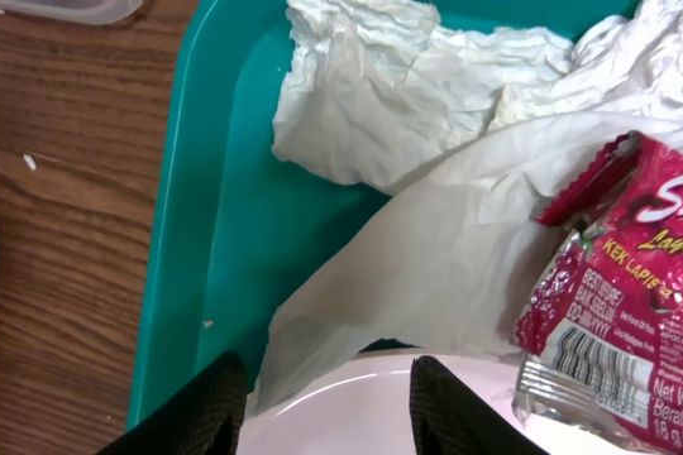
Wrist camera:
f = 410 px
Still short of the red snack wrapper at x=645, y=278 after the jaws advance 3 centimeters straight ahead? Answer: no
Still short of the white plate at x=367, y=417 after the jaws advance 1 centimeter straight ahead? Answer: yes
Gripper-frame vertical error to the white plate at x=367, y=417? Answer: down 1.6 inches
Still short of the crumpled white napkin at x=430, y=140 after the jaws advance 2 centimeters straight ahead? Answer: yes
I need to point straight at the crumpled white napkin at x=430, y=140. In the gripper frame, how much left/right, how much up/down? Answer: right 1.1 inches, then up 1.7 inches
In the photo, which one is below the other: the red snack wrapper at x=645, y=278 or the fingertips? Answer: the fingertips
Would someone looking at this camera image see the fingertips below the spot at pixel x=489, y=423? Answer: no
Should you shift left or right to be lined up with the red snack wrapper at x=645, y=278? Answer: right
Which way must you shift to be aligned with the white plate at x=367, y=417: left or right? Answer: right
